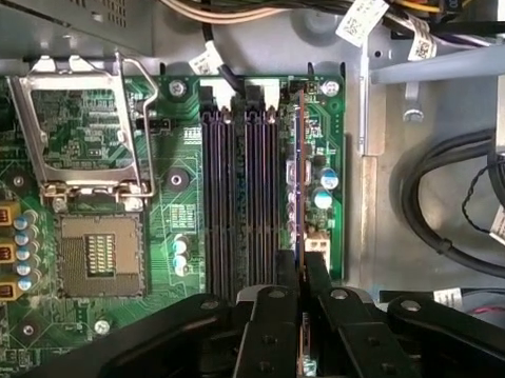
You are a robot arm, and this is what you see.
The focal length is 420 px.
Q: Is the empty square processor socket narrow enough to be grasped by fingers that can open only to 2 inches?
A: Yes.
Q: Is the empty square processor socket to the right of the green motherboard at x=176, y=183 or to the left of it, in the image?
A: Left.
Q: Image question: is the green motherboard at x=176, y=183 up or down from the empty square processor socket?
A: Up.
